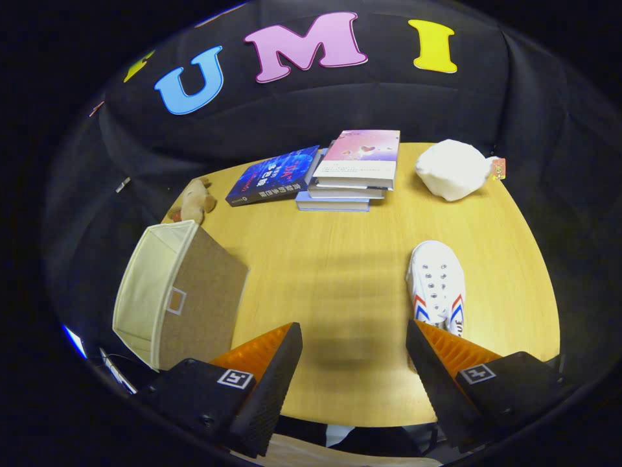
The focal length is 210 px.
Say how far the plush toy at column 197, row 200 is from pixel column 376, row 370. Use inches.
Straight line: 27.8 inches.
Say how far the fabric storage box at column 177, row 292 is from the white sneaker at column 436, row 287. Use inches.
Straight line: 14.6 inches.
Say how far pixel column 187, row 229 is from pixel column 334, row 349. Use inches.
Straight line: 12.7 inches.
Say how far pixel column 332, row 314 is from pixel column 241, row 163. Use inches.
Straight line: 31.4 inches.
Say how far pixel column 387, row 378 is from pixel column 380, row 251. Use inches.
Straight line: 9.8 inches.
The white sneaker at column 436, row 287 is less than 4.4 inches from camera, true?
No.
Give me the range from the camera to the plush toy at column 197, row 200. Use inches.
It's roughly 24.8 inches from the lens.
